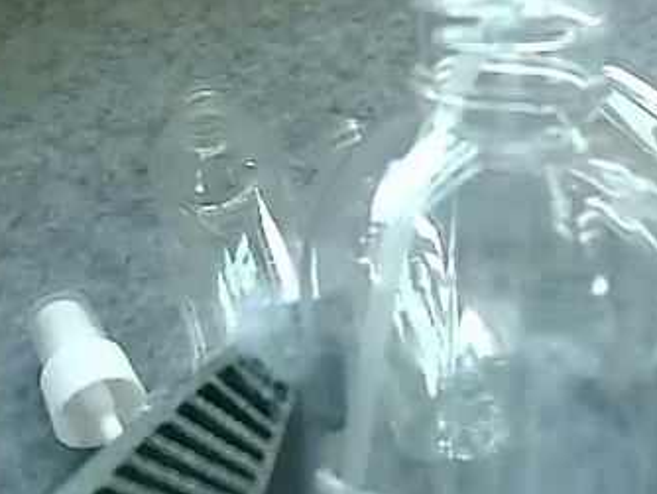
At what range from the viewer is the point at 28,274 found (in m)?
0.27

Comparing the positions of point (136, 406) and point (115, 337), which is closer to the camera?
point (136, 406)

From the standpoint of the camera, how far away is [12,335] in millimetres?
258

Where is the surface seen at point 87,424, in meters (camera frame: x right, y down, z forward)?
(-0.058, 0.042, 0.223)

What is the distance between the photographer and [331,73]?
0.34m

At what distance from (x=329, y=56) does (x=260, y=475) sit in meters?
0.27

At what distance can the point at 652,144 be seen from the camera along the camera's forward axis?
0.31m

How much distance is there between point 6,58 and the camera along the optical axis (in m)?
0.35

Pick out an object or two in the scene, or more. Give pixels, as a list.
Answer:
- bottle (502,363)

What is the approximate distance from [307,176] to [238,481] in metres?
0.21

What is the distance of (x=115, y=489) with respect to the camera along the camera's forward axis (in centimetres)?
9.0

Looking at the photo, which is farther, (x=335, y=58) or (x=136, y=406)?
(x=335, y=58)

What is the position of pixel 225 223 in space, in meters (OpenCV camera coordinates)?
(-0.033, -0.008, 0.288)

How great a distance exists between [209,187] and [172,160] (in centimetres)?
2.0

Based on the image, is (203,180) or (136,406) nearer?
(136,406)

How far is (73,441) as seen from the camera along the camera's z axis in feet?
0.74

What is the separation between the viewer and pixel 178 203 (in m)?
0.29

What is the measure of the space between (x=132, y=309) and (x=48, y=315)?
26mm
